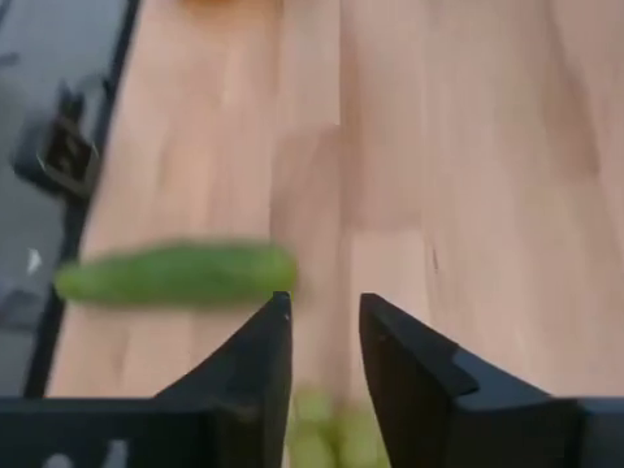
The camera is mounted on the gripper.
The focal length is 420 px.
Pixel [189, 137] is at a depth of 31.8 cm.
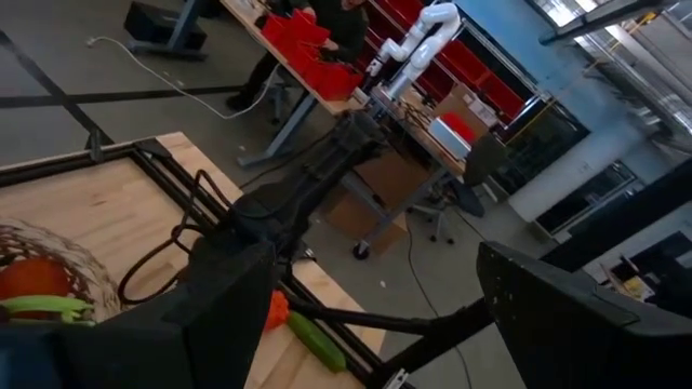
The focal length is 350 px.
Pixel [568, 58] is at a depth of 436.7 cm.
